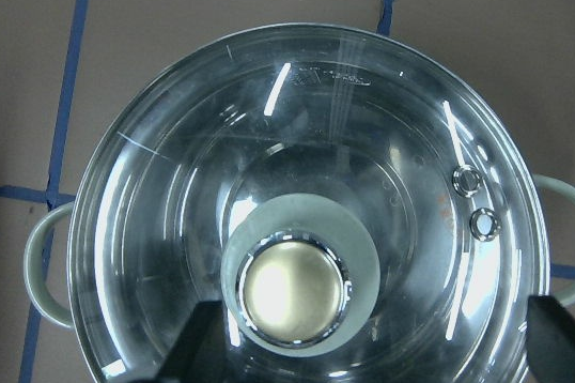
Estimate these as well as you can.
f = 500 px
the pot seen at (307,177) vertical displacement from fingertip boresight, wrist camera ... up 0.005 m
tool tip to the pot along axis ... 0.182 m
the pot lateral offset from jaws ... left 0.031 m
